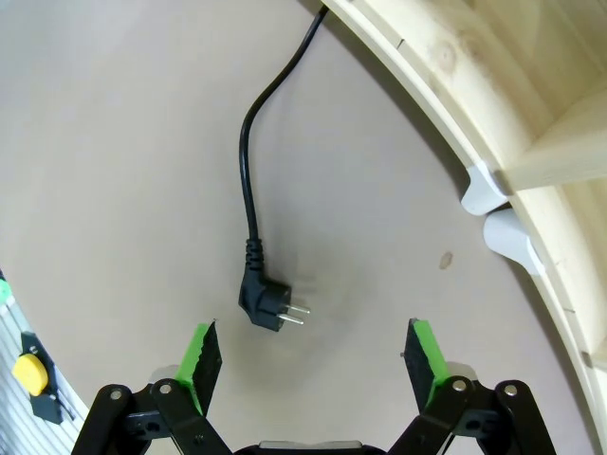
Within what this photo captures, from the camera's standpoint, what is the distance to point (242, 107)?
26.6 centimetres

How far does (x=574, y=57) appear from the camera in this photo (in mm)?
207

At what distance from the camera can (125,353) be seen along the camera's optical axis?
10.33 inches

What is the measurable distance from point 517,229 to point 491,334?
0.350 ft

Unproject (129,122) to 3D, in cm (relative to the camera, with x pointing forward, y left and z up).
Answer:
(26.2, 15.2, 9.8)

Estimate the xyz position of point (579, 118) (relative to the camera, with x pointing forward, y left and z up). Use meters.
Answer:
(0.176, -0.193, 0.082)

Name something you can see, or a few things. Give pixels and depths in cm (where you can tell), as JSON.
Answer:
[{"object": "cable", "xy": [245, 161]}, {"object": "plug", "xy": [266, 303], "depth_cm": 23.8}]

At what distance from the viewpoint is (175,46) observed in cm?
26.4

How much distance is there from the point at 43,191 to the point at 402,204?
32.8 cm

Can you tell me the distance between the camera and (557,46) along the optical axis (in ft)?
0.679

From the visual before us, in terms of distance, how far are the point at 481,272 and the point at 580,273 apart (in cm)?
9.2

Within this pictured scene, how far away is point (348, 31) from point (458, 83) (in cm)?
12.0

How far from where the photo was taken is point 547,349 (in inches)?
11.00

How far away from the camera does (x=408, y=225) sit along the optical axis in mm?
272

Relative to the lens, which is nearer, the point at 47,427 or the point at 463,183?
the point at 463,183

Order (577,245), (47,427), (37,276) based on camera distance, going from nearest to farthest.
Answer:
1. (577,245)
2. (37,276)
3. (47,427)

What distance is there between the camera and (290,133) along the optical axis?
268mm

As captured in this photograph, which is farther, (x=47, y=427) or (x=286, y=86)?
(x=47, y=427)
